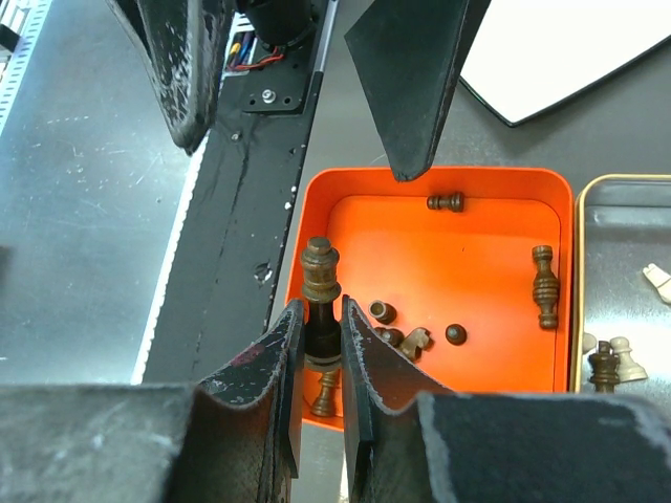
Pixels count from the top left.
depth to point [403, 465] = 4.6 cm.
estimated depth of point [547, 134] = 32.2 cm.
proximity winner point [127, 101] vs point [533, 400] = Point [533, 400].
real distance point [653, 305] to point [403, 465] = 29.9 cm.
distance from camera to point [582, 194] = 25.0 cm.
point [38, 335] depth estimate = 43.9 cm.
